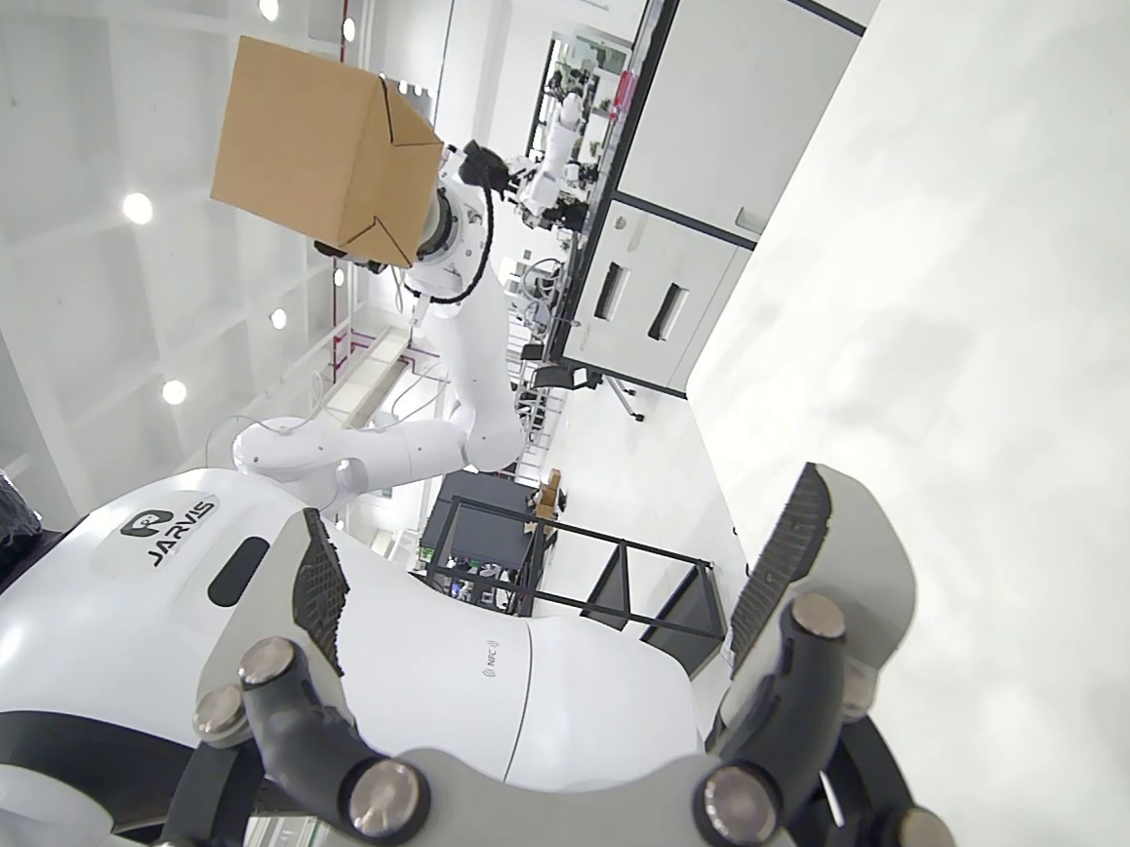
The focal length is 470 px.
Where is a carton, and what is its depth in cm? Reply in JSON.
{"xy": [323, 145], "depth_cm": 22.0}
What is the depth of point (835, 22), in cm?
66.5
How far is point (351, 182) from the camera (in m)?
0.227
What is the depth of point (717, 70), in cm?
72.6
